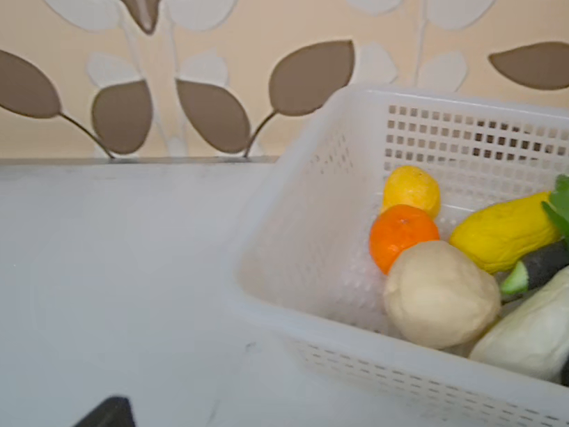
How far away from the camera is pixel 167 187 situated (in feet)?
1.734

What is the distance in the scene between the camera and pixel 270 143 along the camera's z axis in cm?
56.9

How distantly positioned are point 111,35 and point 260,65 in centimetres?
15.5

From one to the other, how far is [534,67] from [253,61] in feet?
1.011

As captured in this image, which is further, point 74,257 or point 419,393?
point 74,257

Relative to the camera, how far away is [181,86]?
53.9cm

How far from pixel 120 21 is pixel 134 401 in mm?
344

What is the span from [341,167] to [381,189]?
0.071m

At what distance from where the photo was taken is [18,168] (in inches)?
22.97

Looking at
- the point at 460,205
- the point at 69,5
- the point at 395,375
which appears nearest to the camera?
the point at 395,375

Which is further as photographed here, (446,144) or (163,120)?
(163,120)

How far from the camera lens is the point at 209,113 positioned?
555 millimetres

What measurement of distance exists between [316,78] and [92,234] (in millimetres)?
266

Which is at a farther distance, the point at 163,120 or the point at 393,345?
the point at 163,120

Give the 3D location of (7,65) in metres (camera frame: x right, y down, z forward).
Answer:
(-0.292, -0.154, 0.552)

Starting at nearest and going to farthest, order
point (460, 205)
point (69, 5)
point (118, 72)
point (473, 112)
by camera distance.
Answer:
point (473, 112)
point (460, 205)
point (69, 5)
point (118, 72)

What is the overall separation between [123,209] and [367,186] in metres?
0.246

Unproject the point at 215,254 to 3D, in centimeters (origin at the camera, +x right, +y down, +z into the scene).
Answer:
(-5.7, 3.2, 44.7)

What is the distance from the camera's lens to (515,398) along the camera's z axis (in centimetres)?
20.9

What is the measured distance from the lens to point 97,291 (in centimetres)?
43.5

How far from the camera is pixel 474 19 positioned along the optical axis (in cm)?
44.1

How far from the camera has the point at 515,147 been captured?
391 mm

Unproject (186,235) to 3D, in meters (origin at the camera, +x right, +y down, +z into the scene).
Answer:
(-0.087, 0.016, 0.470)
